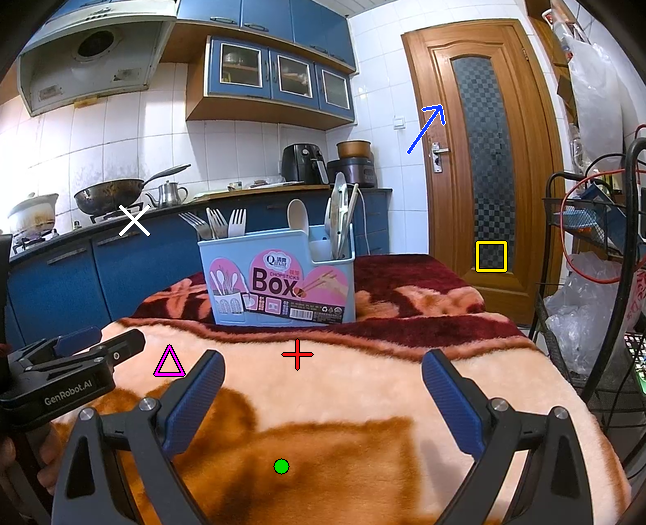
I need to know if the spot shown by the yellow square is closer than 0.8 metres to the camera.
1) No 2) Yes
1
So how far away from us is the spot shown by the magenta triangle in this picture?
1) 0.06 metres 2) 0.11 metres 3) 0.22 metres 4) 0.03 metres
3
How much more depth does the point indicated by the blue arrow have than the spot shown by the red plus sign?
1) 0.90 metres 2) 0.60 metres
1
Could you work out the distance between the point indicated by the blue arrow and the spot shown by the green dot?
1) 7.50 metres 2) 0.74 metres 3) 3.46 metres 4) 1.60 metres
4
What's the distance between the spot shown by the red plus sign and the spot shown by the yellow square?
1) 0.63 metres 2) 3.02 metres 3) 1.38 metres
3
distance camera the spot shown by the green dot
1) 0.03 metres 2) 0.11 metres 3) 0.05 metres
2
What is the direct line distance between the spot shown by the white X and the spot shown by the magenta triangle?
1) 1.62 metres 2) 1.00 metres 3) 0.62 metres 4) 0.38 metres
3
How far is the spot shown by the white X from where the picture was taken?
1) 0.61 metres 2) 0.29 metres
1
